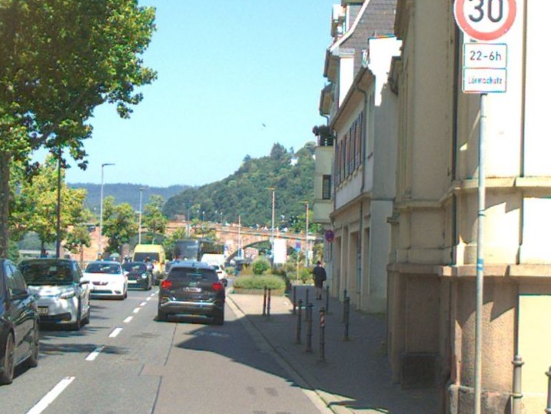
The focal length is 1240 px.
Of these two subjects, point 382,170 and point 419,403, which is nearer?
point 419,403

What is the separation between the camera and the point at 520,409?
10.4 meters

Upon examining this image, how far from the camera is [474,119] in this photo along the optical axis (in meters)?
12.3

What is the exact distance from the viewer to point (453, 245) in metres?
14.9

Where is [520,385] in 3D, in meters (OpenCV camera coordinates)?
(2.05, 1.43, 10.46)

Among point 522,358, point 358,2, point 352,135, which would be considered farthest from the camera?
point 358,2

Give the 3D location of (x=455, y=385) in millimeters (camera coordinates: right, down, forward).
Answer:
(1764, 1677, 12250)

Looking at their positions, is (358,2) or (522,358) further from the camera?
(358,2)

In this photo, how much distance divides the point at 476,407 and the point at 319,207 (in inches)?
2285

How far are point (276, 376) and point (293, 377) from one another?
0.29m

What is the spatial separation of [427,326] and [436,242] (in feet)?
3.46

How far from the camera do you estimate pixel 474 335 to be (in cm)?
1219

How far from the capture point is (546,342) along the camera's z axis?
38.6ft

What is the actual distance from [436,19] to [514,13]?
4.86 m

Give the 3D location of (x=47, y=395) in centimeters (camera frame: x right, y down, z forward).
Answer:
(-262, 206, 1406)

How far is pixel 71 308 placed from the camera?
27.2 m

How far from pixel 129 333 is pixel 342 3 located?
3918cm

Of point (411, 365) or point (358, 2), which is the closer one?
point (411, 365)

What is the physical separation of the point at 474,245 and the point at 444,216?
4.25m

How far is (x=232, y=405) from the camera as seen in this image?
1436cm

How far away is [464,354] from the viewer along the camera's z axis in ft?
40.2

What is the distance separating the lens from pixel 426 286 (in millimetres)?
16466

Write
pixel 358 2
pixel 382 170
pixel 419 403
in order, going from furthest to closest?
pixel 358 2 → pixel 382 170 → pixel 419 403
